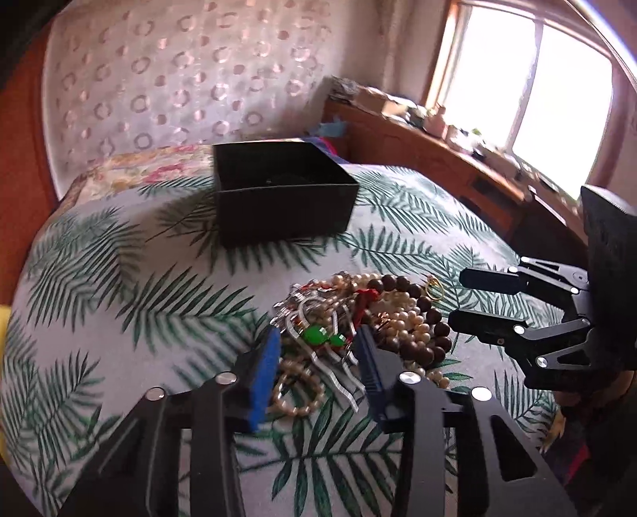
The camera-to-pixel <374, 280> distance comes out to 18.5 centimetres.
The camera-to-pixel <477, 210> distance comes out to 109.0 centimetres.
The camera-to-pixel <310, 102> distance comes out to 179.4 centimetres.
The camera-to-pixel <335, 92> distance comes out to 178.8 centimetres.
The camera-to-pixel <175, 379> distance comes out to 12.1 centimetres.
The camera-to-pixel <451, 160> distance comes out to 112.2 centimetres.
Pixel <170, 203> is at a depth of 24.2 centimetres.
